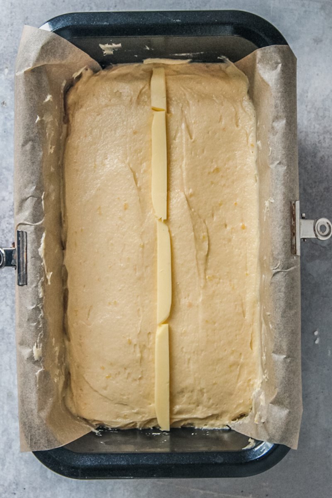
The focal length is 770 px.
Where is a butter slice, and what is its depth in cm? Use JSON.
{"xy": [159, 164], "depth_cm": 47.7}
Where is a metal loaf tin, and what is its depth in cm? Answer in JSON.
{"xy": [156, 443], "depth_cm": 47.4}
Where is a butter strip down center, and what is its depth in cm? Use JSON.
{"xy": [160, 247], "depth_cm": 47.6}
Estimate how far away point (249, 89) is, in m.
0.483
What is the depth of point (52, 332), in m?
0.472
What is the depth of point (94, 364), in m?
0.484
